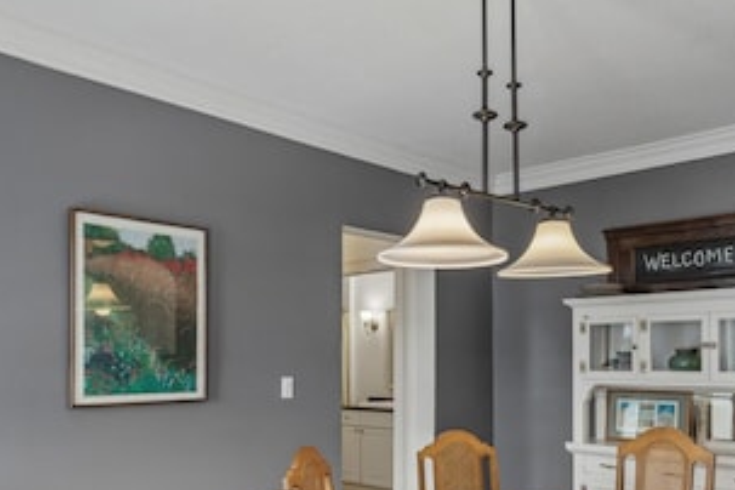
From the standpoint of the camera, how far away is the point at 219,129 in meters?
3.81

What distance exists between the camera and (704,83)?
3.61 meters

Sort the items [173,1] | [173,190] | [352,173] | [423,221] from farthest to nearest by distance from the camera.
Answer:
[352,173] → [173,190] → [173,1] → [423,221]

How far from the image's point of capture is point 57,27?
3.16m

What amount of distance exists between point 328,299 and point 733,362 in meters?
2.16

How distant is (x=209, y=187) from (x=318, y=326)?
95cm

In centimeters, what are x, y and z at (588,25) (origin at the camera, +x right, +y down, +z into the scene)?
(85, -83, 304)

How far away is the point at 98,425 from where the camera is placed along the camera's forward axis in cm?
321

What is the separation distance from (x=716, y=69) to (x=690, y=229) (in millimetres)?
1112

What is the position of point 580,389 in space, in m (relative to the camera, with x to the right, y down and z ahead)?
(1.25, 0.85, 4.37)

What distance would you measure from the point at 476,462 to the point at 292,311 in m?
1.32

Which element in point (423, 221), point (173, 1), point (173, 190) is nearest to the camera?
point (423, 221)

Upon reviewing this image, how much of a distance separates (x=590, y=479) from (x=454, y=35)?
8.35 feet

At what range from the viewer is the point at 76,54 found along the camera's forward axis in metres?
3.28

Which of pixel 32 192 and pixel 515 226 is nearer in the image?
pixel 32 192

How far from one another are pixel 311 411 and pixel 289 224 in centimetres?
99

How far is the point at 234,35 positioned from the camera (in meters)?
3.21

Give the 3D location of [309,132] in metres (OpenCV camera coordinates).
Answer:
(-0.30, -0.58, 4.19)

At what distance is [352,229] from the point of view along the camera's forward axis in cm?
445

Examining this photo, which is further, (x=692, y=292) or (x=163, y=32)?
(x=692, y=292)

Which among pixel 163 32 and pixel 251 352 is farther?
pixel 251 352

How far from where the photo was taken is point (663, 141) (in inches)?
177

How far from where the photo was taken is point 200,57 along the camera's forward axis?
11.2 feet
